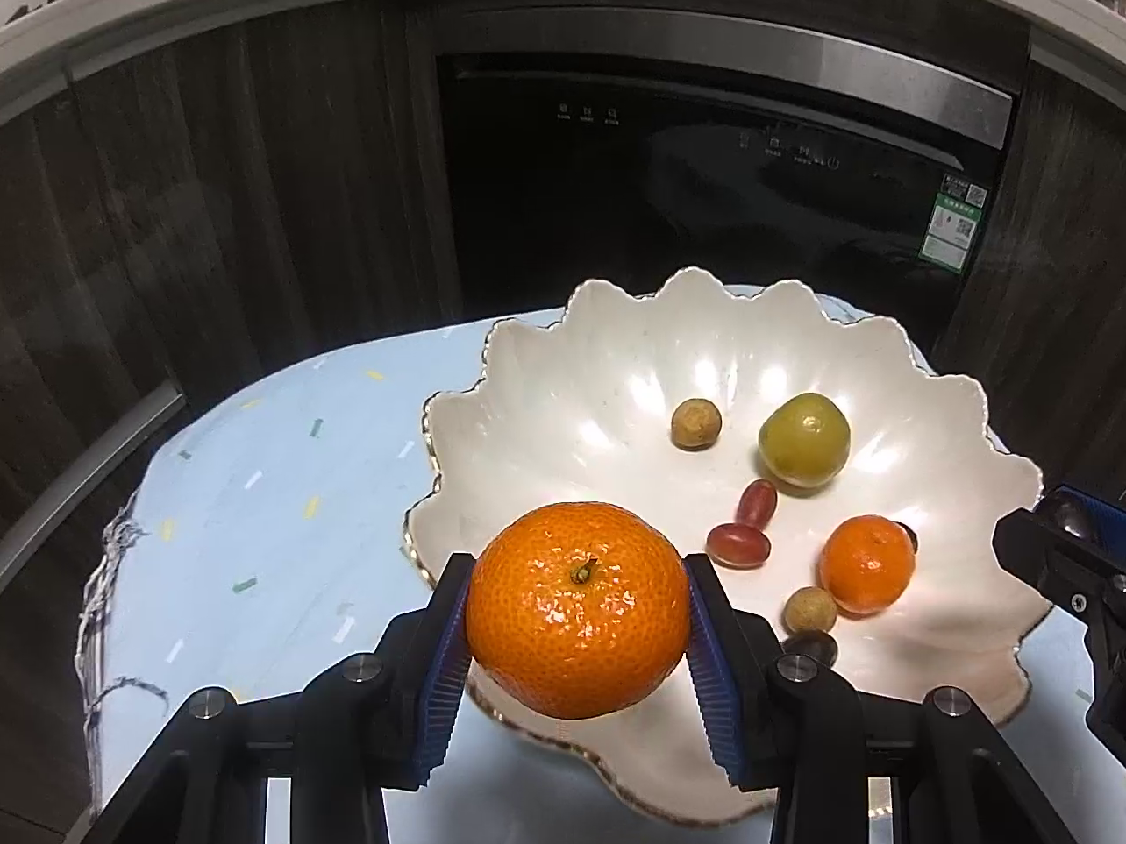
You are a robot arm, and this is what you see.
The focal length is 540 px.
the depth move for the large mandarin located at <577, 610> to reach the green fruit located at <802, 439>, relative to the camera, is farther
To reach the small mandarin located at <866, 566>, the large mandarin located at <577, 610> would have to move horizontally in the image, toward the right.
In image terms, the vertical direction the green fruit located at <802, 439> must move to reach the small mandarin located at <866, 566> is down.
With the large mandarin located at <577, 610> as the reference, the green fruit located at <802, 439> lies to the right in the picture.
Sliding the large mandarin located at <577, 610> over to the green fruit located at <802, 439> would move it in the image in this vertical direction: up.
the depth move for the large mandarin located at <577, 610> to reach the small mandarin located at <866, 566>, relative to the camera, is farther
